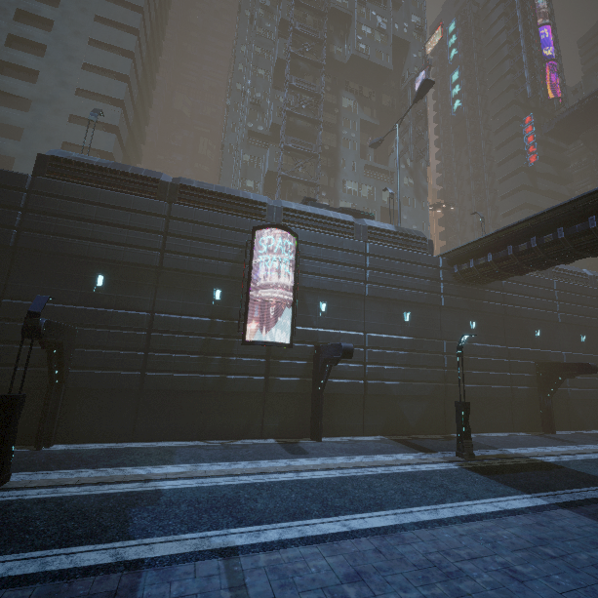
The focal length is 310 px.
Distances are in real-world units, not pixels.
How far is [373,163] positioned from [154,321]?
116 feet

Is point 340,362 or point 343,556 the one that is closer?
point 343,556

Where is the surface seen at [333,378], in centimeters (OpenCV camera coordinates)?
(198, 454, 1801)

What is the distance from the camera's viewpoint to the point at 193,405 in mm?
15531

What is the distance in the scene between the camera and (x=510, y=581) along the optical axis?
19.5ft

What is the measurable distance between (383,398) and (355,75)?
42497mm

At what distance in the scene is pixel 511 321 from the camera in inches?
933

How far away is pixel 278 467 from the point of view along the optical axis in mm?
11817

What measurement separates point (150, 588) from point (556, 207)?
20.5 m

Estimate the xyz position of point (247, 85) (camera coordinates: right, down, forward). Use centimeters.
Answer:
(-601, -2494, 3614)

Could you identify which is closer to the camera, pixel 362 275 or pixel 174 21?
pixel 362 275

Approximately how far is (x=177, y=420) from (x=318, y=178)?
27769 mm

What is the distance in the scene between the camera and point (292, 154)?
1366 inches

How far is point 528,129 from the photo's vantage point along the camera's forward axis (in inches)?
1817

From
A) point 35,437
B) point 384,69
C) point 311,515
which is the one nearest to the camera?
point 311,515

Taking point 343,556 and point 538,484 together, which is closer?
point 343,556

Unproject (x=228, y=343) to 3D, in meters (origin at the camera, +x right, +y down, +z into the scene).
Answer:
(-3.66, 2.33, 16.39)

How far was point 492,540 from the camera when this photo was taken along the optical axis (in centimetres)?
738

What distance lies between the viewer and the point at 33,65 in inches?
1139

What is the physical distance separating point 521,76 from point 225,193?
6134 cm

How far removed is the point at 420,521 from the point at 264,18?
51.9 meters

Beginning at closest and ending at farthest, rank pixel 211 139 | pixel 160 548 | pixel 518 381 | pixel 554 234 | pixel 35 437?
pixel 160 548 < pixel 35 437 < pixel 554 234 < pixel 518 381 < pixel 211 139

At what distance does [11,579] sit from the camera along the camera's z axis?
5.44m
